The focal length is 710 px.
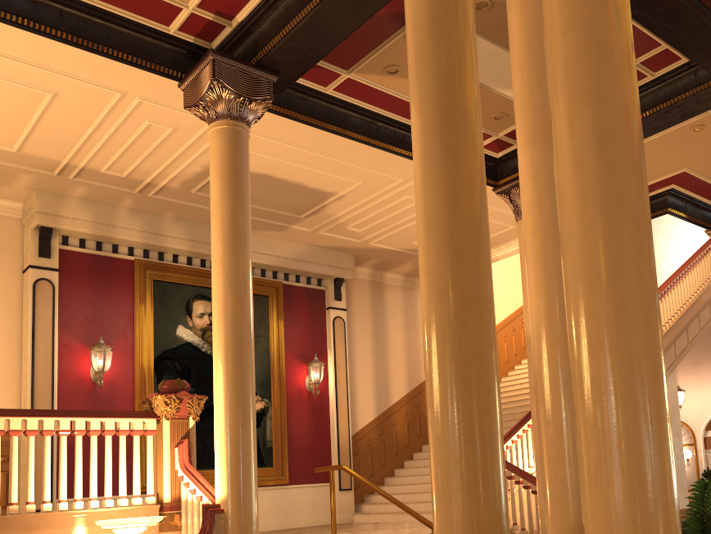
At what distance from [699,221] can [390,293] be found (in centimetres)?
580

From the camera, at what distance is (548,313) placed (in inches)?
149

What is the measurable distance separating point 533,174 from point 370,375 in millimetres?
9813

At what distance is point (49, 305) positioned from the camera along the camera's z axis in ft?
32.8

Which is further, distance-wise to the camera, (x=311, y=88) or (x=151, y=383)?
(x=151, y=383)

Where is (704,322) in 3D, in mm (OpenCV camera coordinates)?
(7209, 1110, 14294)

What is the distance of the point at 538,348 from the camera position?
379 centimetres

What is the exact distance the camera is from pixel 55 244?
10.3 m

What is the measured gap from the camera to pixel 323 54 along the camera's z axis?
21.9ft

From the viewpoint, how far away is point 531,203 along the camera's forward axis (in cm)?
401

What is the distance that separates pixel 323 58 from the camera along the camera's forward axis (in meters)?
7.28

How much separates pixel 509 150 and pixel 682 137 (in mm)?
2168

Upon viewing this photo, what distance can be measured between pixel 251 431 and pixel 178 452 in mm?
1197

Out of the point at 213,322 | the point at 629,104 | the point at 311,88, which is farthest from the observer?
the point at 311,88

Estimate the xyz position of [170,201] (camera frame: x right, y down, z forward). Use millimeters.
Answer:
(-2618, -883, 10631)

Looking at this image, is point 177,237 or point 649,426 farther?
point 177,237

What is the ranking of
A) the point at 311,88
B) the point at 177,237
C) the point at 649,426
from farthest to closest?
the point at 177,237 → the point at 311,88 → the point at 649,426

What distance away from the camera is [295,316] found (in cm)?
1251

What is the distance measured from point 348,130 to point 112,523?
470cm

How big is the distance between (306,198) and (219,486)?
18.7 ft

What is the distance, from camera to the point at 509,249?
42.9 ft

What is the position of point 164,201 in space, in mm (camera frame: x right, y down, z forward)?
(-2708, -881, 10625)

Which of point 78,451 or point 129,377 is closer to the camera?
point 78,451
